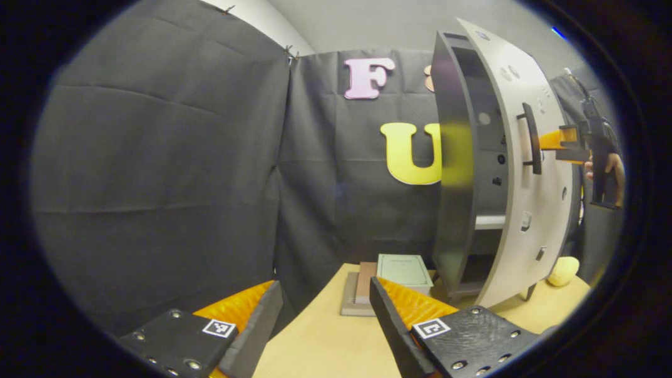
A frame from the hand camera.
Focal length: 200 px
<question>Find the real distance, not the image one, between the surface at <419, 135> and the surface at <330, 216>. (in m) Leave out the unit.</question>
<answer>0.641</answer>
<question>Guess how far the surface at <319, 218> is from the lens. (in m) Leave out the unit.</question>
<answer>1.016</answer>
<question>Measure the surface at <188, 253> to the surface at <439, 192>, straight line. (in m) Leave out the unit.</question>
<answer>1.057</answer>
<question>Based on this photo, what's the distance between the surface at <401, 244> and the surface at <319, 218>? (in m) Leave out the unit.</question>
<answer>0.436</answer>
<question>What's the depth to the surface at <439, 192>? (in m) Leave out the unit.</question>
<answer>0.828</answer>
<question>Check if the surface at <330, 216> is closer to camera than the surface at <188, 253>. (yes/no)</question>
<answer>no</answer>
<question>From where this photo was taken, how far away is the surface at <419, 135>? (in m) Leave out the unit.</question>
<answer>0.885</answer>
